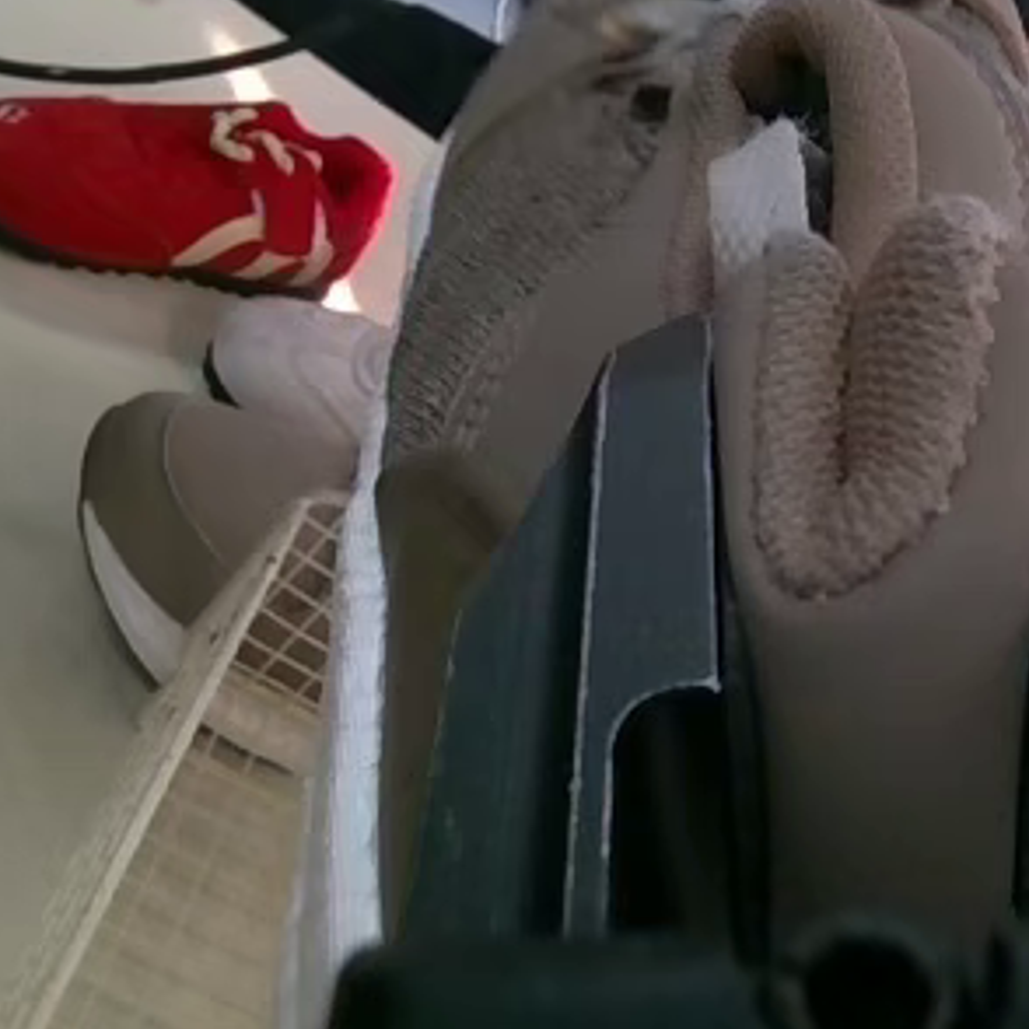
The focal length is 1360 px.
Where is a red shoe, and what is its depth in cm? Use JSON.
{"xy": [243, 204], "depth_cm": 52.0}
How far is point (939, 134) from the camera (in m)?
0.095
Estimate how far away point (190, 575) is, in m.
0.384
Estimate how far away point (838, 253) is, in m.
0.079
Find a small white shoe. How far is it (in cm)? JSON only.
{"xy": [288, 362], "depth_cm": 50.4}
